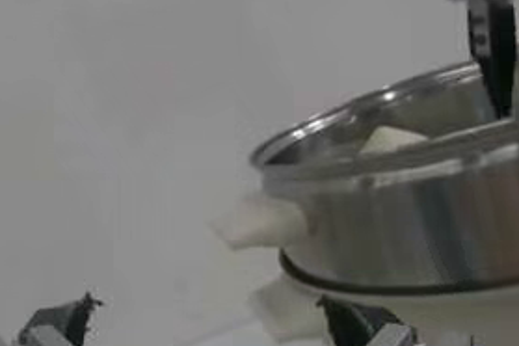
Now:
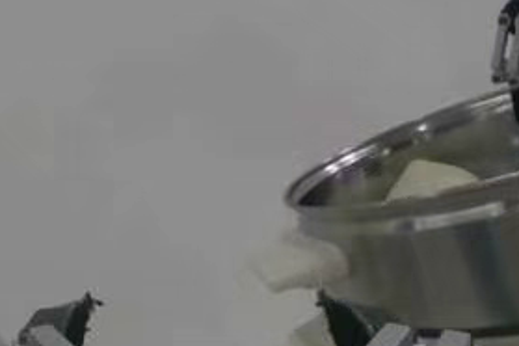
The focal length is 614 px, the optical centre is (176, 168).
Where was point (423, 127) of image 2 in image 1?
[390, 95]
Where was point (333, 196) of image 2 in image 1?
[298, 159]
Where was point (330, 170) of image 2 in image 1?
[297, 135]
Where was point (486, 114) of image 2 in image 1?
[452, 84]
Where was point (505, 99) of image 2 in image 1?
[470, 70]
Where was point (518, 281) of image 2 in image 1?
[471, 239]
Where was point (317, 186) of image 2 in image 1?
[282, 151]
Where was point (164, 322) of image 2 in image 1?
[128, 289]
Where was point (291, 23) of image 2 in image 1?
out of view
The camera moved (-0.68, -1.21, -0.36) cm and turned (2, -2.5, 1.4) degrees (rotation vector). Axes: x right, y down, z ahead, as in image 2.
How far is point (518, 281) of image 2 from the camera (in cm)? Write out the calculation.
In image 1: (471, 239)
Lens distortion: small
Without the rotation = (471, 239) rotated by (-2, 2.5, -1.4) degrees = (508, 255)
Shift in y = 255 - 281 = -26 px
Pixels from centre = 255 - 168 = 87 px
Depth = (focal length * move down - pixels from centre * move ahead) / shift = (614 * (-1.21) - 87 * (-0.36)) / (-26) = (-742.94 - (-31.32)) / (-26) = -711.62 / (-26) = 27.4 cm
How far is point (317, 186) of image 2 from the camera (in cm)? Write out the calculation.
In image 1: (282, 151)
Lens distortion: small
Without the rotation = (282, 151) rotated by (-2, 2.5, -1.4) degrees = (310, 169)
Shift in y = 169 - 186 = -17 px
Pixels from centre = 169 - 168 = 1 px
Depth = (focal length * move down - pixels from centre * move ahead) / shift = (614 * (-1.21) - 1 * (-0.36)) / (-17) = (-742.94 - (-0.36)) / (-17) = -742.58 / (-17) = 43.7 cm
